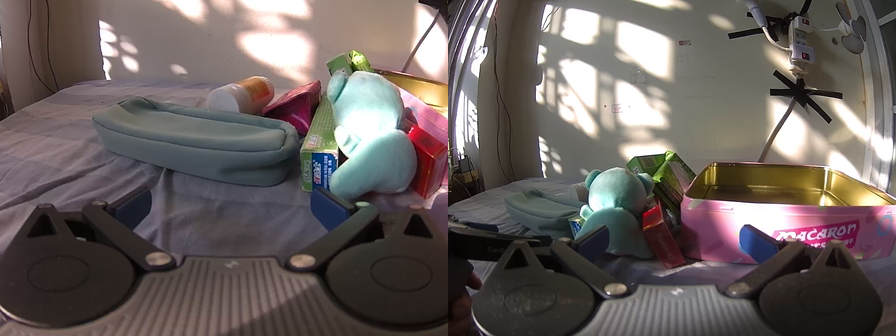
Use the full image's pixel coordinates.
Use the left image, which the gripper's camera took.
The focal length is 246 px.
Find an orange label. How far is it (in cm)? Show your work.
Position in the image: (257, 88)
Edges: (246, 79), (263, 97)
Size in pixels = √((263 − 246)² + (97 − 79)²) = 25 px
Real size ≈ 3.4 cm
Distance from the camera = focal length × real size / size in pixels = 246 × 3.4 / 25 = 33.5 cm
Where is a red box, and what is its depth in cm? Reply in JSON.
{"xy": [429, 160], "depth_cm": 15.3}
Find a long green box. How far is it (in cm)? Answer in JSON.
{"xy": [321, 134], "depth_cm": 20.4}
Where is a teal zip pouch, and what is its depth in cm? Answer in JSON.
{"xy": [196, 140], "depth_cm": 20.6}
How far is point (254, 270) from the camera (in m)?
0.056
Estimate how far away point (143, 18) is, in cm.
47.5
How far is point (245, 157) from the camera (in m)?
0.192
